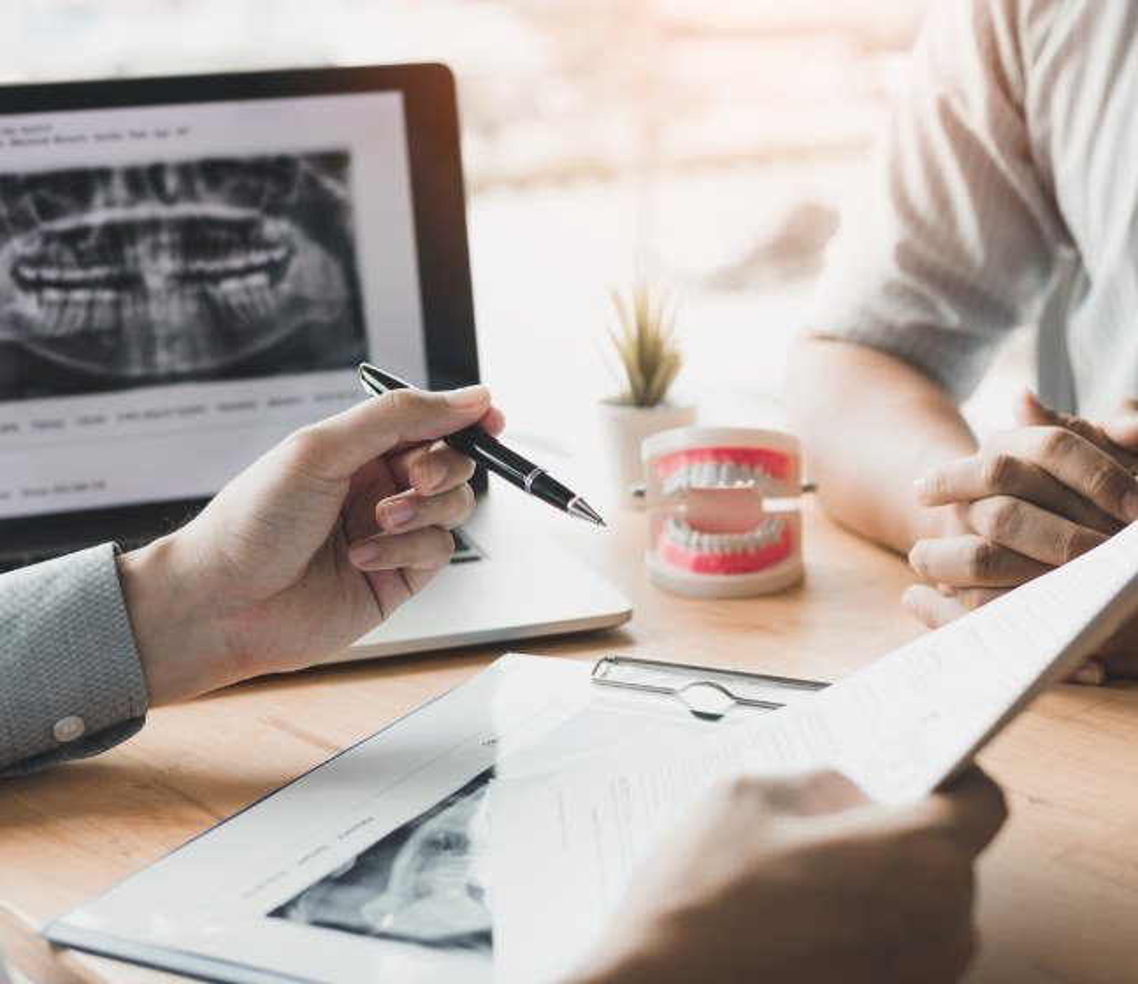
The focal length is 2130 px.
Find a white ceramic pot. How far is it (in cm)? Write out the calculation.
Location: (631, 438)
Opposite edges: (608, 477), (664, 403)
Size in the image = √((664 - 608)² + (477 - 403)²) = 93 px
Actual size ≈ 5.3 cm
Depth = focal length × actual size / size in the image = 2130 × 5.3 / 93 = 121.4 cm
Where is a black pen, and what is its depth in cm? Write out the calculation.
Location: (494, 455)
Opposite edges: (360, 369), (603, 524)
Size in the image = √((603 - 360)² + (524 - 369)²) = 288 px
Actual size ≈ 13.0 cm
Depth = focal length × actual size / size in the image = 2130 × 13.0 / 288 = 96.1 cm
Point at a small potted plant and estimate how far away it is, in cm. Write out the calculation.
Location: (641, 380)
Opposite edges: (629, 494), (647, 283)
Size in the image = √((647 - 629)² + (494 - 283)²) = 212 px
Actual size ≈ 12.2 cm
Depth = focal length × actual size / size in the image = 2130 × 12.2 / 212 = 122.6 cm
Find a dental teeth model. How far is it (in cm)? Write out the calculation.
Location: (722, 510)
Opposite edges: (703, 427), (743, 594)
Size in the image = √((743 - 703)² + (594 - 427)²) = 172 px
Actual size ≈ 8.7 cm
Depth = focal length × actual size / size in the image = 2130 × 8.7 / 172 = 107.7 cm
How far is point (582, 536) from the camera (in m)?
1.180
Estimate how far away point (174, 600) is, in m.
0.954
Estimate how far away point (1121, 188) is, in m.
1.274
